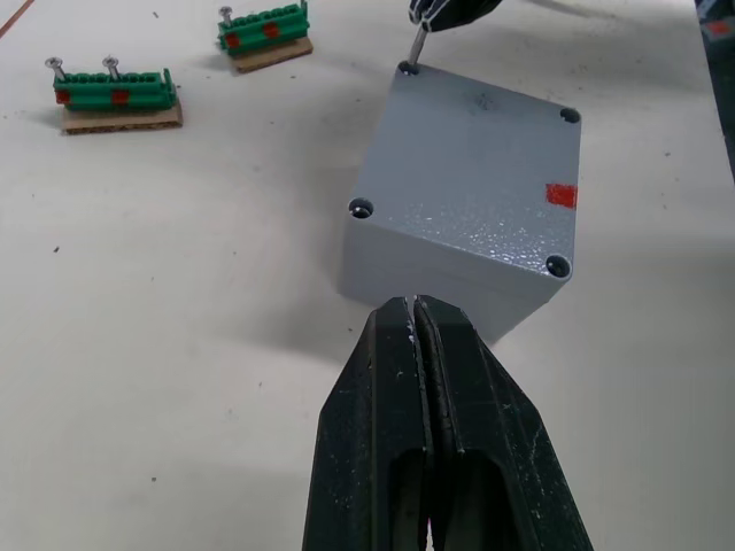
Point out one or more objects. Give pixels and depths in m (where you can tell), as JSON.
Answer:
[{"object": "small screw", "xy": [416, 49]}, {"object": "lid", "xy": [471, 161], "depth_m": 0.146}]

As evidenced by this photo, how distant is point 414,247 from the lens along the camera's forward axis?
5.35 inches

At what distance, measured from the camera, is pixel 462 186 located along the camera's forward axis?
0.141 meters

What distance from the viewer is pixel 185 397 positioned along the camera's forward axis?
15.3cm

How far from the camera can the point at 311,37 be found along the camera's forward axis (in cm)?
24.6

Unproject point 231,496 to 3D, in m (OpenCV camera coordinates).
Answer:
(-0.043, 0.070, 0.142)

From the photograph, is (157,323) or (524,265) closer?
(524,265)

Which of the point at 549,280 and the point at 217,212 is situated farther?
the point at 217,212

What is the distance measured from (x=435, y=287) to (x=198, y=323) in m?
0.087

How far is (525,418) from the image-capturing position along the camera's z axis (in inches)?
2.53

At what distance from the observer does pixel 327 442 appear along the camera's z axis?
6.2 cm

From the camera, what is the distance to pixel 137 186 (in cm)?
19.0

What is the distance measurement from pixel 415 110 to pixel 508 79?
0.404 ft

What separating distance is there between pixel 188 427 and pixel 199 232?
76 mm

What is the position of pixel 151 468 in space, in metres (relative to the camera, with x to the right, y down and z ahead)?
(-0.069, 0.062, 0.142)

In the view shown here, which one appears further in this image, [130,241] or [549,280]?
[130,241]

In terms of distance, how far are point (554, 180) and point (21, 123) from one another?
22.3 centimetres

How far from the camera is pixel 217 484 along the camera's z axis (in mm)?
142
